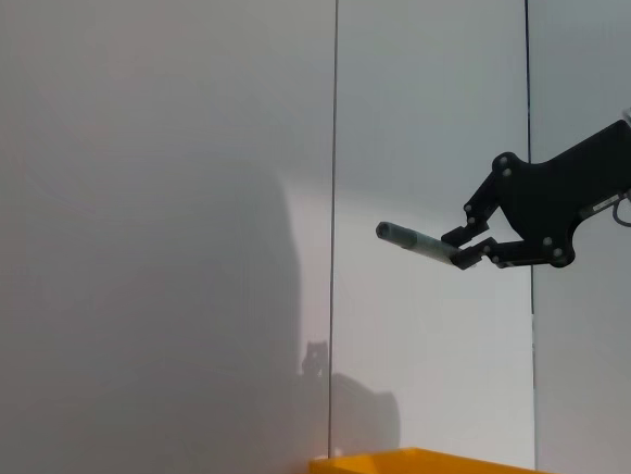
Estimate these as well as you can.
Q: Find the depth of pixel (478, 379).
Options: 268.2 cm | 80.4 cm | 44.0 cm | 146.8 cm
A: 80.4 cm
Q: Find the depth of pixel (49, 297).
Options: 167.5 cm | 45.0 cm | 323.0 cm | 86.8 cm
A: 45.0 cm
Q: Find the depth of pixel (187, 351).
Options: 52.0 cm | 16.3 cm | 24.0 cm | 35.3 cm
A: 52.0 cm
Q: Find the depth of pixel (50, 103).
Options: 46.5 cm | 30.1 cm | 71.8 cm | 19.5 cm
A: 46.5 cm
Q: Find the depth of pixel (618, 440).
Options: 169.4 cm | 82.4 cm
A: 82.4 cm
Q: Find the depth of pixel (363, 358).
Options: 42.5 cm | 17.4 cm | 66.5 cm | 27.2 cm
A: 66.5 cm
